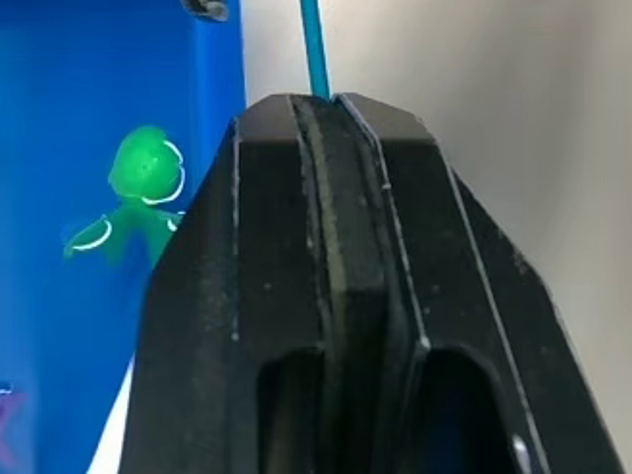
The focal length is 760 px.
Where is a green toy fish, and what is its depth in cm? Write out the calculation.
Location: (149, 166)
Edge pixels: (109, 258), (171, 143)
Size in pixels = sqrt((171 - 109)^2 + (258 - 143)^2) = 131 px
Physical size ≈ 3.5 cm
Distance from the camera = focal length * physical size / size in pixels = 760 * 3.5 / 131 = 20.3 cm
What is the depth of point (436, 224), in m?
0.064
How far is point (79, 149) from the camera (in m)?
0.212
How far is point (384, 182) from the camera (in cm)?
6.7
